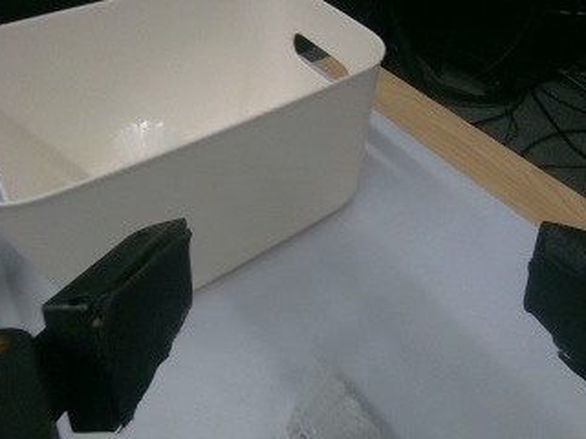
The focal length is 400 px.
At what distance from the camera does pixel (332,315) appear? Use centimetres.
30.0 cm
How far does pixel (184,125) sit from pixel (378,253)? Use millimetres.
230 mm
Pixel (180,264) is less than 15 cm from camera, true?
Yes
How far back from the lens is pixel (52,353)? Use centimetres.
6.3 cm
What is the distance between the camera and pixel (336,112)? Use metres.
0.255 m
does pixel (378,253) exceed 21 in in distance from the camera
No
